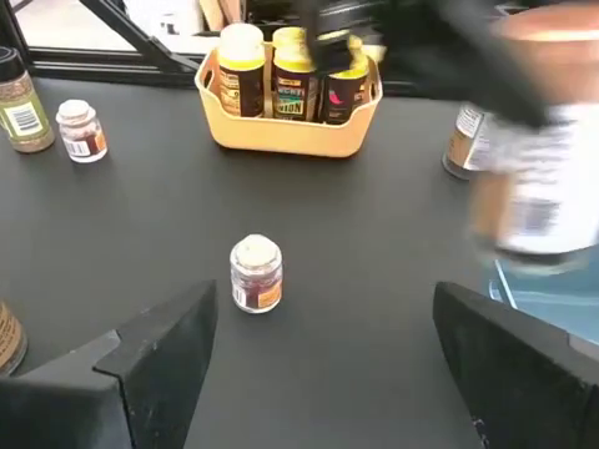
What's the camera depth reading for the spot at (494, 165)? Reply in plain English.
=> The camera depth at the spot at (494, 165) is 181 millimetres.
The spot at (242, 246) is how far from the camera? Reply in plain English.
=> The spot at (242, 246) sits 302 millimetres from the camera.
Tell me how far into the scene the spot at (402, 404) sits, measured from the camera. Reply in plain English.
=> From the viewpoint of this photo, the spot at (402, 404) is 284 millimetres away.
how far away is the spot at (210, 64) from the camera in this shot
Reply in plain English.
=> Along the camera's viewing axis, the spot at (210, 64) is 464 millimetres out.
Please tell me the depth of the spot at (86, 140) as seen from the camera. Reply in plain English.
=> The estimated depth of the spot at (86, 140) from the camera is 430 millimetres.
